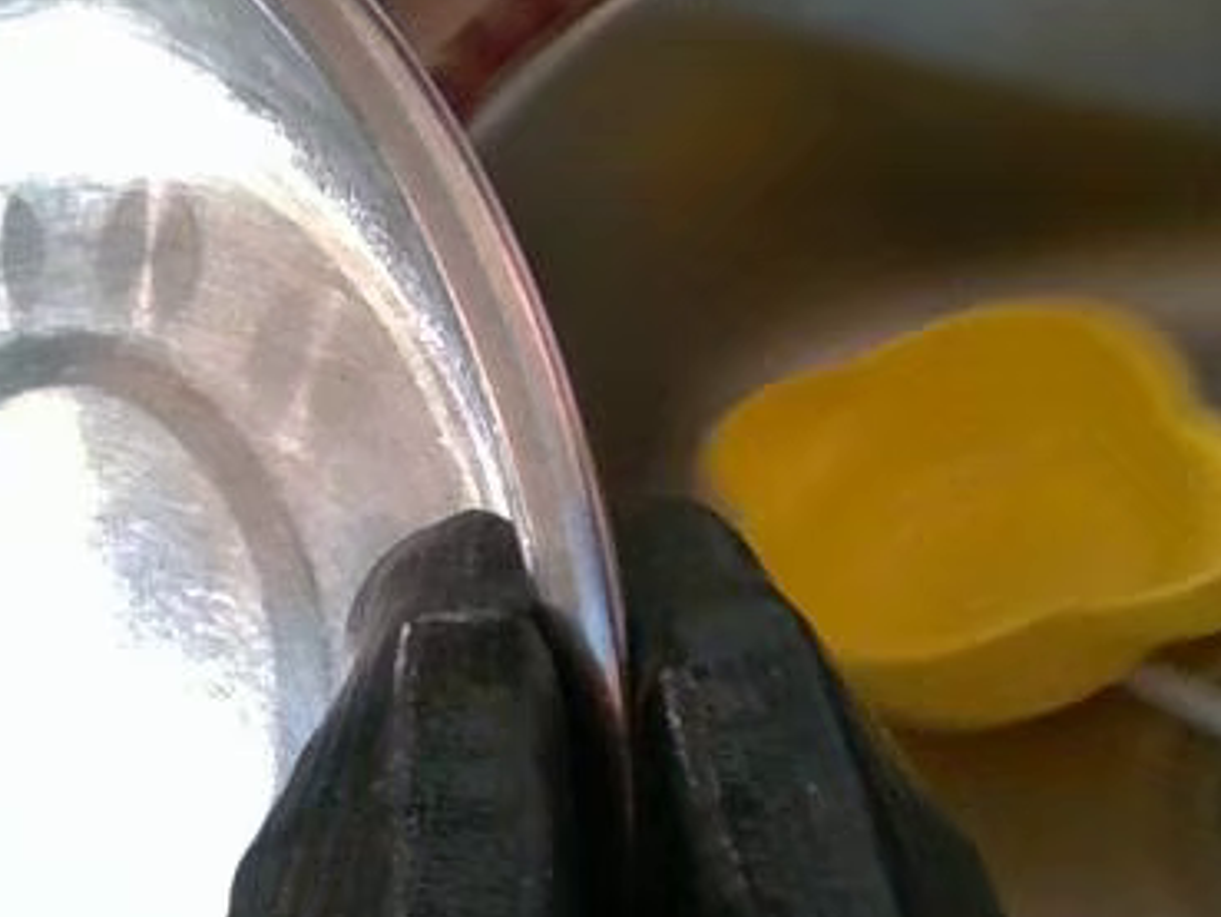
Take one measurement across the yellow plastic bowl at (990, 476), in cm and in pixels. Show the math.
Physical size ≈ 10.0 cm
Opposite edges: (921, 332), (1093, 690)
Size in the image = √((1093 - 921)² + (690 - 332)²) = 397 px
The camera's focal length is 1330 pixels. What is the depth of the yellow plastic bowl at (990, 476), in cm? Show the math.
Depth = focal length · physical size / size in the image = 1330 · 10.0 / 397 = 33.5 cm
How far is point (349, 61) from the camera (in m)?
0.085
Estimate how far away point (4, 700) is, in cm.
15.9
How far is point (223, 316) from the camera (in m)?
0.133
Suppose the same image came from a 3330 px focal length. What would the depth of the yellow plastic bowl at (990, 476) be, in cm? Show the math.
Depth = focal length · physical size / size in the image = 3330 · 10.0 / 397 = 83.9 cm
